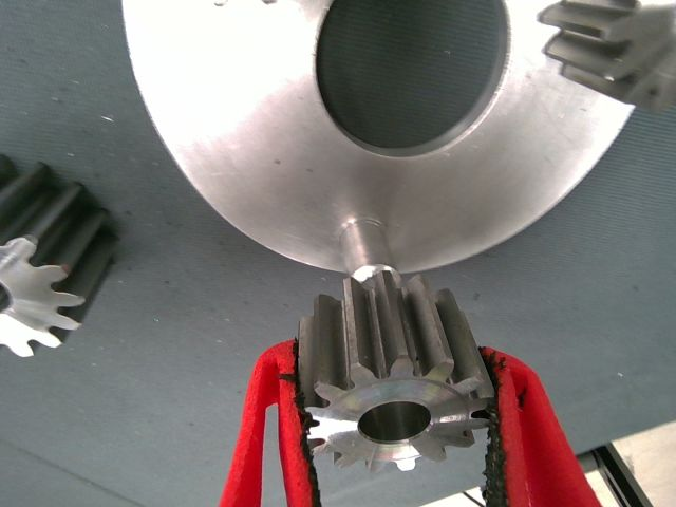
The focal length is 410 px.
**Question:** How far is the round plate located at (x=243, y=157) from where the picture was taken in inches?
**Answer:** 4.6 inches.

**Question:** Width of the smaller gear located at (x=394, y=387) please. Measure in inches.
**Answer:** 1.4 inches.

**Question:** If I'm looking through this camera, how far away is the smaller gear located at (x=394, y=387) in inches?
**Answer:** 3.1 inches.

